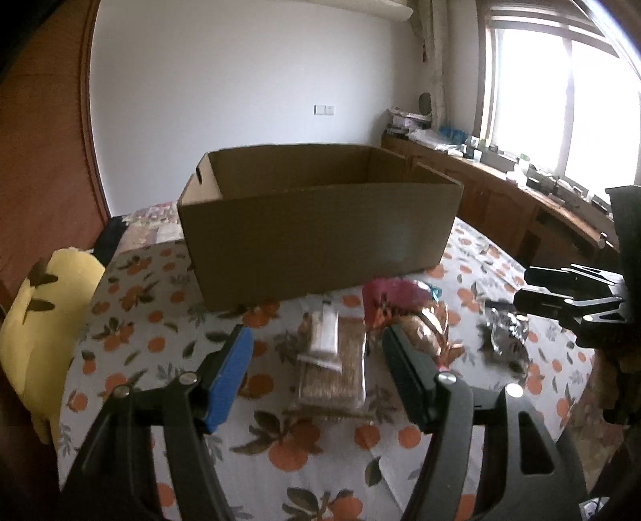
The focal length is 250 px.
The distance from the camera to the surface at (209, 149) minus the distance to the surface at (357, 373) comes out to 146 cm.
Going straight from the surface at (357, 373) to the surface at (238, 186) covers 35 cm.
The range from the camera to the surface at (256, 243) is 21 cm.
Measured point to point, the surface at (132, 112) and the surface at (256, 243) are 202 cm apart.
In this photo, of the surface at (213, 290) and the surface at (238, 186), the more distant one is the surface at (238, 186).
